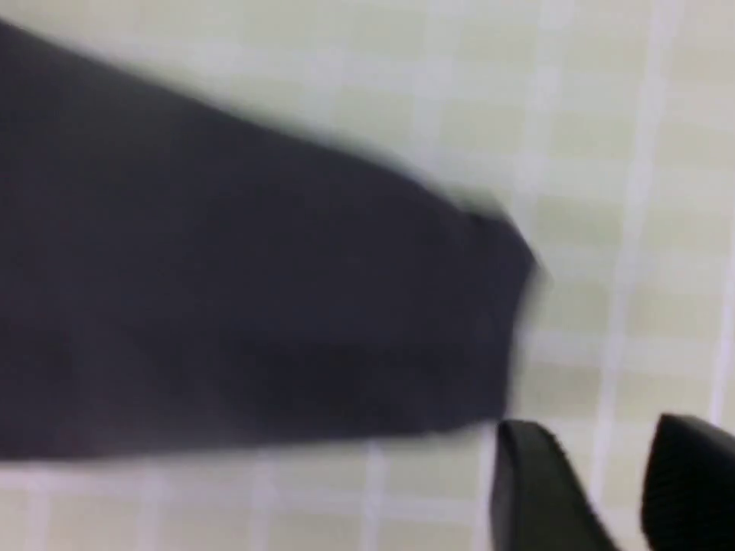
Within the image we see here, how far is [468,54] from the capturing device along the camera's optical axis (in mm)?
288

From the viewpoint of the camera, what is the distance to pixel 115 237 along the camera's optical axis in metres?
0.280

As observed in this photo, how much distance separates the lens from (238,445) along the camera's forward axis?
0.286 metres

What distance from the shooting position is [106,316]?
0.918 feet

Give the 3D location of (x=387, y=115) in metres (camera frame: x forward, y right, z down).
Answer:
(0.287, 0.008, -0.066)

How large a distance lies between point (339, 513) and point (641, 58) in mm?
226

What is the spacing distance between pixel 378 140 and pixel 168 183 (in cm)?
8.8

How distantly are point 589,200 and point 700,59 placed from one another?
73 mm

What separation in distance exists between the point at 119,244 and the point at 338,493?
0.138 m

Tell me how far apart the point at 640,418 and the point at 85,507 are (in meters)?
0.235

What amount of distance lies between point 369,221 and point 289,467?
0.355 ft

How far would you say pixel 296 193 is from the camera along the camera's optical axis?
0.284 m

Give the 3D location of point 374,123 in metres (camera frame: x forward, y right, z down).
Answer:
(0.287, 0.003, -0.063)

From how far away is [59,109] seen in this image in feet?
0.919

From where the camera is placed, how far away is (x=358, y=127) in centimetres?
28.7

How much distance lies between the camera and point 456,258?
0.285m

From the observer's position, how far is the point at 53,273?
0.916 feet

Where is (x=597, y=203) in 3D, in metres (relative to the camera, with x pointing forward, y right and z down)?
(0.292, 0.095, -0.030)
